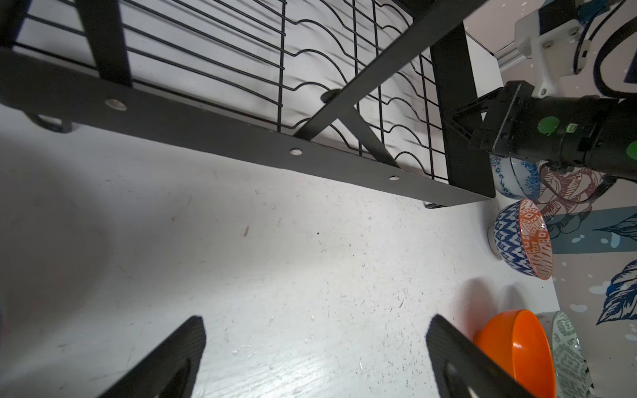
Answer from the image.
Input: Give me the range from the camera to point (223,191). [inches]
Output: about 7.1 in
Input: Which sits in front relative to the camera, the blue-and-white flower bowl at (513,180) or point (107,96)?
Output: point (107,96)
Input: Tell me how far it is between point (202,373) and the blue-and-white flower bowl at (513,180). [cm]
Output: about 46.8 cm
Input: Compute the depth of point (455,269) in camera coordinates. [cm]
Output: about 32.8 cm
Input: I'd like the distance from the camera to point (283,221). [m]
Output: about 0.202 m
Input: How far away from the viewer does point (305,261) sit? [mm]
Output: about 206 mm
